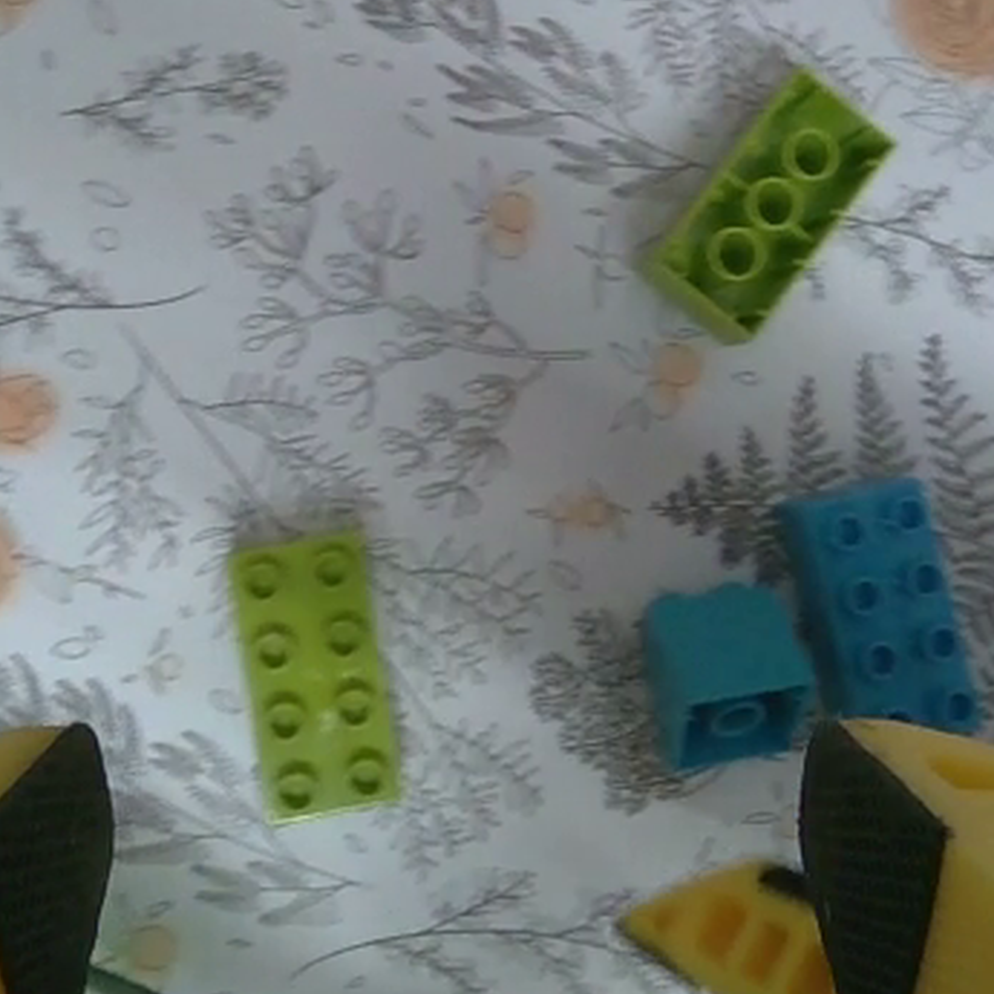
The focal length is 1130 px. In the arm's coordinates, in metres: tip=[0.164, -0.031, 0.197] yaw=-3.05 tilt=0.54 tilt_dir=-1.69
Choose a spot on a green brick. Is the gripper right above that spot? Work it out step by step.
Green brick: at (753, 231)
Where the gripper would land: (355, 569)
Error right in the picture ≈ 0.099 m
Error up in the picture ≈ 0.080 m
Picture right, in the arm's axes = (cos(yaw), sin(yaw)) = (cos(-3.05), sin(-3.05)) = (-0.996, -0.091)
Picture up, in the arm's axes = (-sin(yaw), cos(yaw)) = (0.091, -0.996)
Move = error right · picture right + error up · picture up = 0.099 · (-0.996, -0.091) + 0.080 · (0.091, -0.996) = (-0.091, -0.089) m
New position = tip + move = (0.164, -0.031) + (-0.091, -0.089) = (0.073, -0.120) m
Distance to move = √((-0.091)² + (-0.089)²) = 0.127 m
Lined up (within 0.02 m)? 0.127 ≥ 0.02, so no
